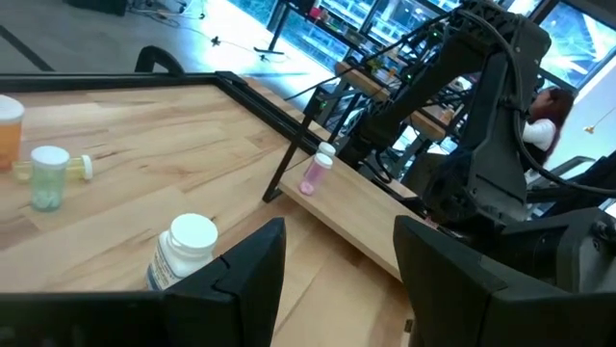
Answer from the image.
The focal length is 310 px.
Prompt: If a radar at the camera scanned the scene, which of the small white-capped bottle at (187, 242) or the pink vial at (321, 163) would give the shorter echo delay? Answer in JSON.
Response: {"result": "the small white-capped bottle"}

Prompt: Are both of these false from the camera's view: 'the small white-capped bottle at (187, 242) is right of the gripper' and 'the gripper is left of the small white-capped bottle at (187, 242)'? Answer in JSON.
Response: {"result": "yes"}

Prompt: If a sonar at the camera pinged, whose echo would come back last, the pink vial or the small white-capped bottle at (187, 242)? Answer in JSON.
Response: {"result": "the pink vial"}

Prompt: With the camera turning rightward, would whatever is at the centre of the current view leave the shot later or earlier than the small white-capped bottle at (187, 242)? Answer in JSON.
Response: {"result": "later"}

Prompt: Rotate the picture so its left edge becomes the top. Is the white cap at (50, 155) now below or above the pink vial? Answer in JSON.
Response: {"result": "above"}

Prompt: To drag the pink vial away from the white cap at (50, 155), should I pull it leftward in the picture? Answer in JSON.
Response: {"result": "no"}

